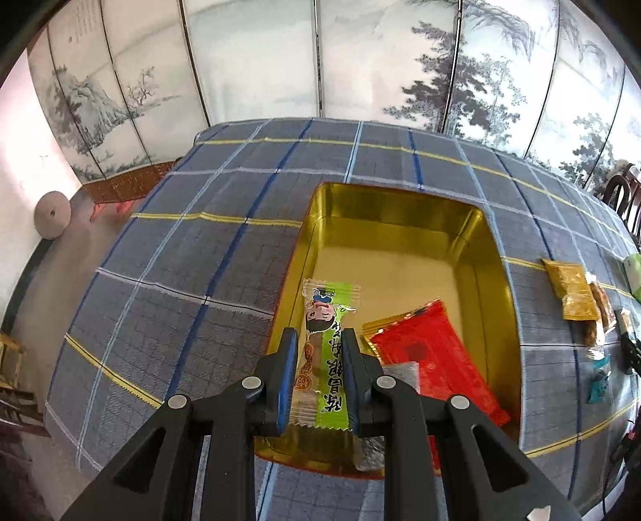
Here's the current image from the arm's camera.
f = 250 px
Operator: Depth check: which is nearer the camera, the spot at pixel <207, 274> or the spot at pixel <335, 368>?
Robot: The spot at pixel <335, 368>.
Operator: how far between the spot at pixel <278, 119> and the spot at pixel <117, 326>
(in cm) A rough figure will do.
Robot: About 50 cm.
Operator: Distance of the spot at pixel <362, 394> from camera < 10 cm?
Robot: Yes.
Operator: Give an estimate of the distance between the spot at pixel <207, 274> and the spot at pixel <487, 345>. (in cm) A rough figure will do.
Robot: About 27 cm.
Operator: Quick one: how much further out is the spot at pixel <117, 326> than the spot at pixel <517, 354>? (in cm) A rough figure will do.
Robot: About 7 cm.
